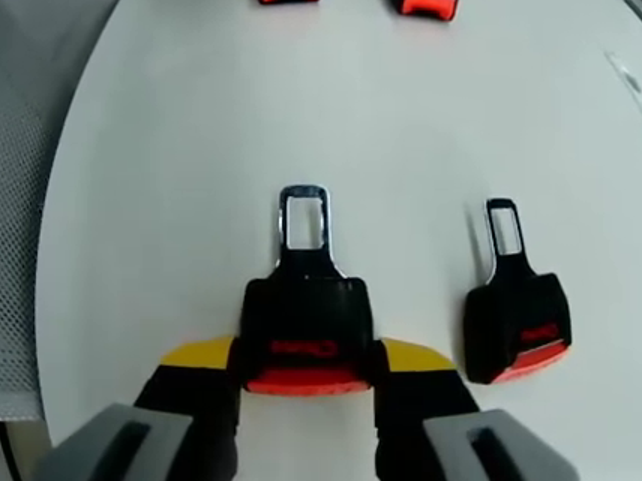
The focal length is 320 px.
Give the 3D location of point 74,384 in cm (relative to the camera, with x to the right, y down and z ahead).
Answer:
(-12.3, 8.0, 11.5)

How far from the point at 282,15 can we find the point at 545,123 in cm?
21.1

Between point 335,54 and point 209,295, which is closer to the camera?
point 209,295

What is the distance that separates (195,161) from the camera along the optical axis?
153 millimetres

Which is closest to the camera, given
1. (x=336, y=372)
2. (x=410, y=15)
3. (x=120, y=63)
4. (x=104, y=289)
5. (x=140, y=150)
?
(x=336, y=372)

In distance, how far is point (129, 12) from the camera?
0.640ft

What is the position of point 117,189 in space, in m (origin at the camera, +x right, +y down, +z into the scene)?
(-0.111, -0.025, 0.146)

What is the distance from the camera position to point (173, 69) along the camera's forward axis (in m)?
0.17

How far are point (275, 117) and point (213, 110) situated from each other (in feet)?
0.12

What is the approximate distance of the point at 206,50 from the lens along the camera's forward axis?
0.18 metres

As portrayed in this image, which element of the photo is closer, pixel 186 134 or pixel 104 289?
pixel 104 289

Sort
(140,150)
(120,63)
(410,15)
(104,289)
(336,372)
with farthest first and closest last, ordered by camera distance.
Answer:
1. (410,15)
2. (120,63)
3. (140,150)
4. (104,289)
5. (336,372)

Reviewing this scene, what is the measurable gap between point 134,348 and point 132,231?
0.193ft

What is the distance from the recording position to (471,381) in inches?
4.89

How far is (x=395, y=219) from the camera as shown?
0.15 meters

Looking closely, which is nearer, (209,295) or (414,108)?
(209,295)

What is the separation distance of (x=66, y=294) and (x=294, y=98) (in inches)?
6.70

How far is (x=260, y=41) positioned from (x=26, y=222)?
0.21 meters

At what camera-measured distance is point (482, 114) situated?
173mm

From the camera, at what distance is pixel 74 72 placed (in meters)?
0.19

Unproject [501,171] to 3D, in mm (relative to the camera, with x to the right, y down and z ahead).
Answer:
(107, -37, 162)

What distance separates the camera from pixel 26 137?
0.486ft

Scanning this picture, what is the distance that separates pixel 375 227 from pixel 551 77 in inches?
8.84
